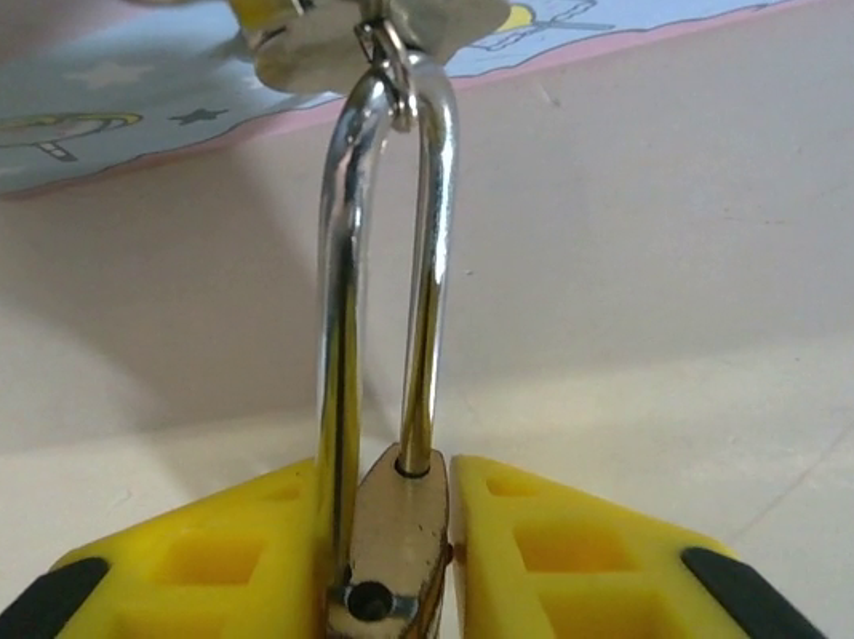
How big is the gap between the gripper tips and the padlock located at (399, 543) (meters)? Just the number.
0.017
